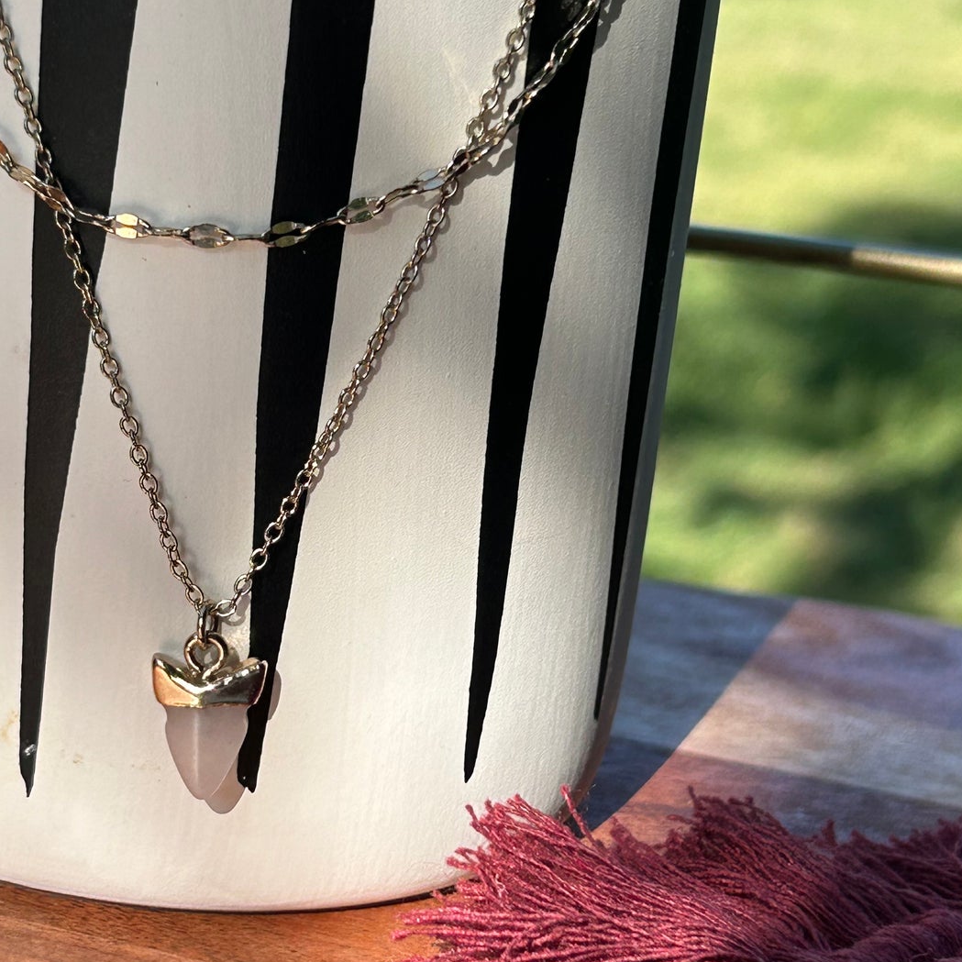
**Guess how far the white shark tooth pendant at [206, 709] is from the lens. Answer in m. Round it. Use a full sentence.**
From where the picture was taken, the white shark tooth pendant at [206, 709] is about 0.32 m away.

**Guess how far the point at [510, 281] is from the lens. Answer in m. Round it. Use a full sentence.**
From where the picture was taken, the point at [510, 281] is about 0.32 m away.

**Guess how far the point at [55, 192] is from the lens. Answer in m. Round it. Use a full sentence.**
From where the picture was taken, the point at [55, 192] is about 0.31 m away.

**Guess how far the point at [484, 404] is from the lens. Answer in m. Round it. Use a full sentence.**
From where the picture was taken, the point at [484, 404] is about 0.32 m away.

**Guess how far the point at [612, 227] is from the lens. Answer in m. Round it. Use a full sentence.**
From where the picture was taken, the point at [612, 227] is about 0.32 m away.

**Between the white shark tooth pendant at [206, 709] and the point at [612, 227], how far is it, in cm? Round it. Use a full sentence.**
The distance from the point at [612, 227] to the white shark tooth pendant at [206, 709] is 7 cm.

